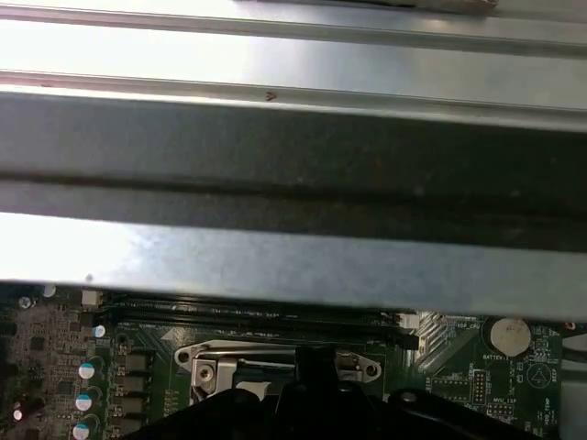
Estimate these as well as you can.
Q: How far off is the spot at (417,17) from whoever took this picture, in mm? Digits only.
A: 215
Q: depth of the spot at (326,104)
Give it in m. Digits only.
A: 0.218
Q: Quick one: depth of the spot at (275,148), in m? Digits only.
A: 0.035
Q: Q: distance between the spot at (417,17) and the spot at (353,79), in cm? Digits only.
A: 5.4
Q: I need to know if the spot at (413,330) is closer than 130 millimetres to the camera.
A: no
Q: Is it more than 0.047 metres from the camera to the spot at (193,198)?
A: no
